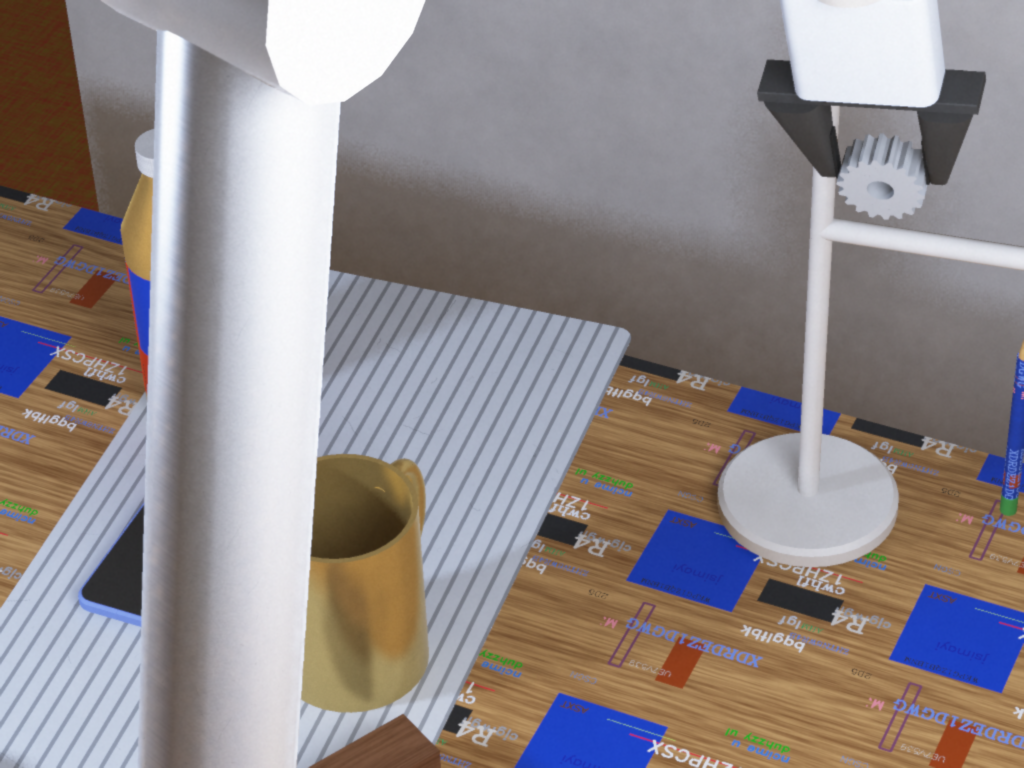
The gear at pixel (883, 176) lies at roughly 1.25 m from the camera.
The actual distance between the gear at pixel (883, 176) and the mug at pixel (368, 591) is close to 0.37 m.
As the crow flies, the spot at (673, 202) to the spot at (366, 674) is 0.66 m.
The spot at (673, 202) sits 2.05 m from the camera.
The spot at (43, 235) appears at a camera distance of 1.83 m.
